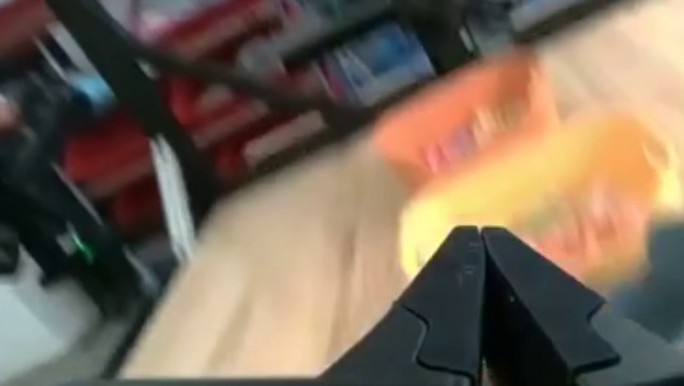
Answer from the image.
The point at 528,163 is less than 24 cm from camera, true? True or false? false
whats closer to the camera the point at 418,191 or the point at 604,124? the point at 604,124
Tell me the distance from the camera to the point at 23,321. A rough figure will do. 273 cm
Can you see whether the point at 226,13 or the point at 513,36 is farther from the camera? the point at 226,13
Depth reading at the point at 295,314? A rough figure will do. 48 cm
